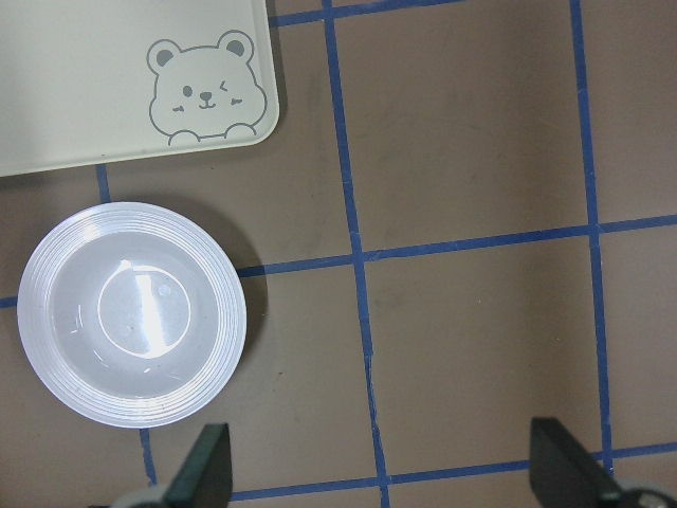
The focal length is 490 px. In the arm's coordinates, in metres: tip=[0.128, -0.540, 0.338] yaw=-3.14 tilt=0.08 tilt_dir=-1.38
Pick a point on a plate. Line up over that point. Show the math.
Plate: at (132, 312)
Going straight down, the gripper lands at: (358, 298)
Offset right in the image ≈ -0.229 m
Offset up in the image ≈ -0.009 m
Image right, in the arm's axes = (cos(yaw), sin(yaw)) = (cos(-3.14), sin(-3.14)) = (-1.000, -0.002)
Image up, in the arm's axes = (-sin(yaw), cos(yaw)) = (0.002, -1.000)
Move = offset right * image right + offset up * image up = -0.229 * (-1.000, -0.002) + (-0.009) * (0.002, -1.000) = (0.229, 0.009) m
New position = tip + move = (0.128, -0.540) + (0.229, 0.009) = (0.357, -0.531) m
Length of the move = sqrt(0.229^2 + 0.009^2) = 0.229 m
Lined up before moving (within 0.02 m)? 0.229 >= 0.02, so no
